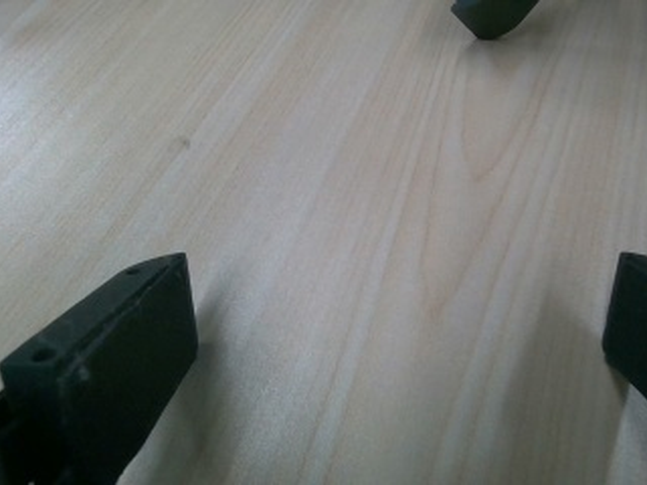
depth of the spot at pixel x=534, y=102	5.1 in
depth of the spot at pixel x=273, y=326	4.0 in
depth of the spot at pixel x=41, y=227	4.6 in
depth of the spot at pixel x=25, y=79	5.6 in
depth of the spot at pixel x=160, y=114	5.2 in
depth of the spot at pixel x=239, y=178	4.8 in
